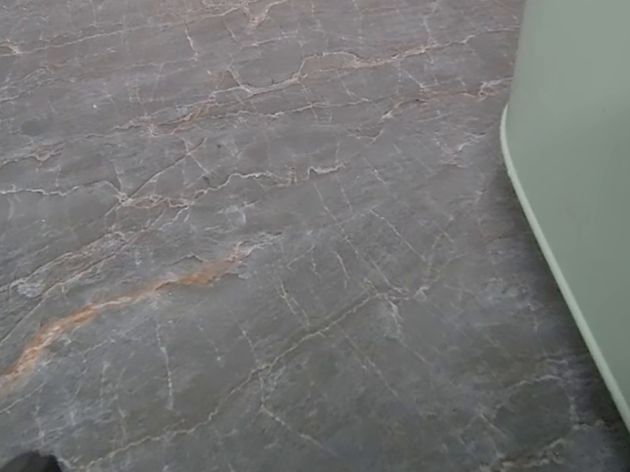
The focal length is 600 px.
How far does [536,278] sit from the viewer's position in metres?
0.22

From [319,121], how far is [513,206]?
0.10 metres

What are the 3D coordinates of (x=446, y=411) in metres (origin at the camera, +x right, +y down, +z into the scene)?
(0.042, 0.050, 0.197)

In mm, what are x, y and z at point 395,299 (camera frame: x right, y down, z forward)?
(30, 20, 222)

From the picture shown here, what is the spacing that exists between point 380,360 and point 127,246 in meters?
0.11

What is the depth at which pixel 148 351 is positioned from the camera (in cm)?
22.0

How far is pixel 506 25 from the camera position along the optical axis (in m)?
0.31

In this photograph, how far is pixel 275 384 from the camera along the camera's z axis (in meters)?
0.21

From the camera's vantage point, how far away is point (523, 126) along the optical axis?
210 millimetres

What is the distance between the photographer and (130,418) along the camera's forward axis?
0.21m

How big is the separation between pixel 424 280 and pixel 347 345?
3.7cm

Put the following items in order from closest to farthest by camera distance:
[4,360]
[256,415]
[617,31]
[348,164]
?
1. [617,31]
2. [256,415]
3. [4,360]
4. [348,164]

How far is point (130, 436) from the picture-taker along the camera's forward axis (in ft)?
0.67

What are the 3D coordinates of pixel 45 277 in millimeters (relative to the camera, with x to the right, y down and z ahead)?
(-104, 13, 244)

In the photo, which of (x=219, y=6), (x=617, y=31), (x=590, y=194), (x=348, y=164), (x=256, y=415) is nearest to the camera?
(x=617, y=31)

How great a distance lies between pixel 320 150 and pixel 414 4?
0.400 feet

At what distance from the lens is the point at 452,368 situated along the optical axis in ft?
0.67

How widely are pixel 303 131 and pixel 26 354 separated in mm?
138

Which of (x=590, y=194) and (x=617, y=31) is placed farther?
(x=590, y=194)

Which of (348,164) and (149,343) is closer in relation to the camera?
(149,343)

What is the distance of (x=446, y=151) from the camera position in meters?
0.26

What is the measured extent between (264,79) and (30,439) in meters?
0.18

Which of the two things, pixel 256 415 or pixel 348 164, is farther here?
pixel 348 164
